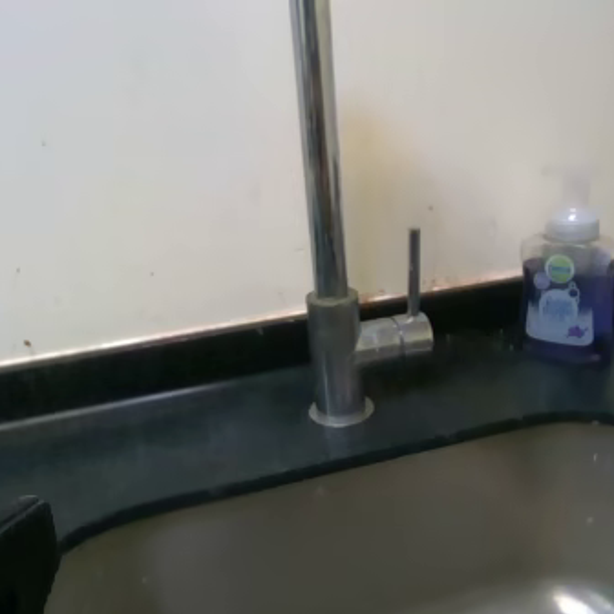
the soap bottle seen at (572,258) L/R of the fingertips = Right.
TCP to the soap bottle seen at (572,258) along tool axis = 39.3 cm.
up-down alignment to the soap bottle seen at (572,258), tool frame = 10.0 cm down.
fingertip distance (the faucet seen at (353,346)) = 33.2 cm.
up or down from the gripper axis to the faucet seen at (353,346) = Down.
